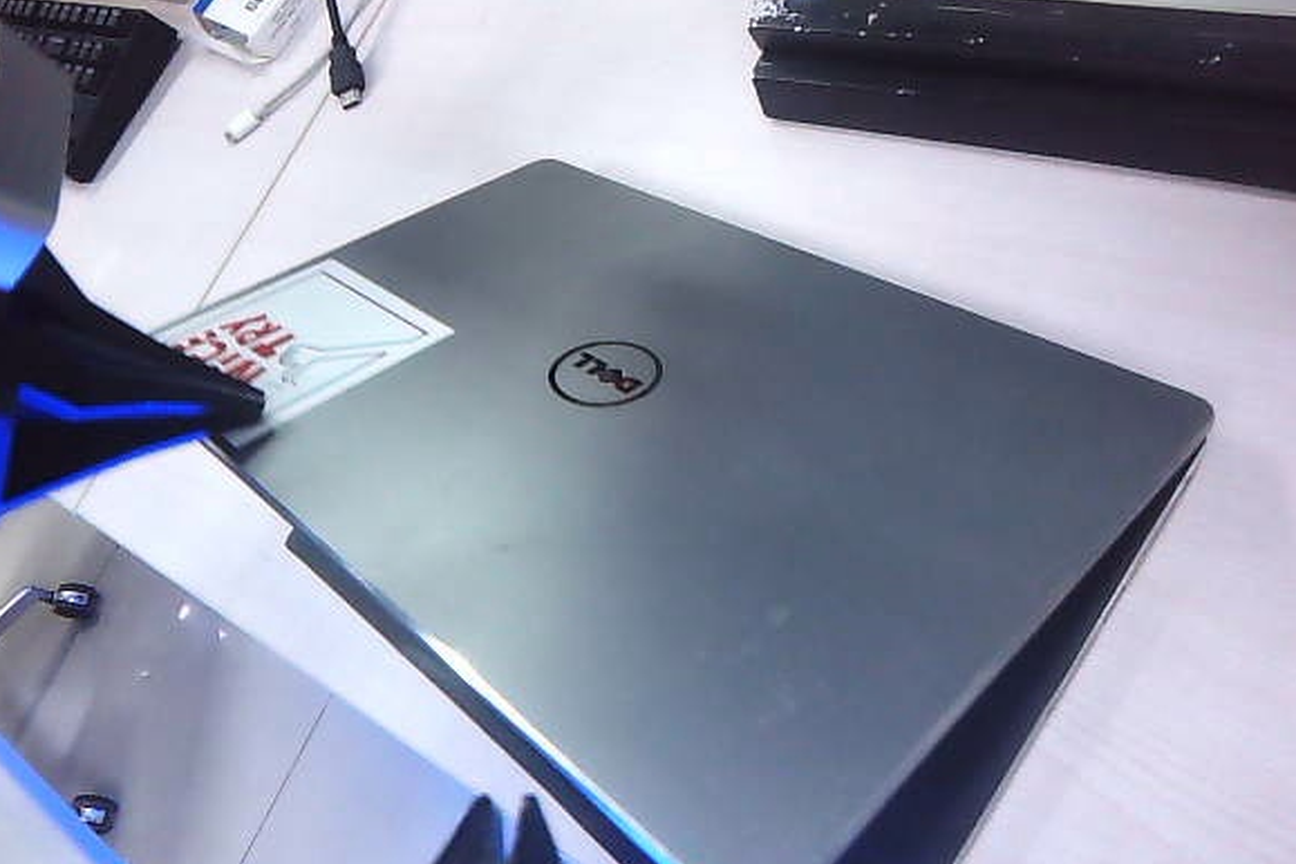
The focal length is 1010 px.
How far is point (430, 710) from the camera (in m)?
0.432
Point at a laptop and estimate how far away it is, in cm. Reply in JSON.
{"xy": [759, 536], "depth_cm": 27.6}
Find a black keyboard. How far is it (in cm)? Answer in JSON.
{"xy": [113, 50], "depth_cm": 75.4}
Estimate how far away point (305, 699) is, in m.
1.488
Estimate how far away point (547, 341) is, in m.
0.368
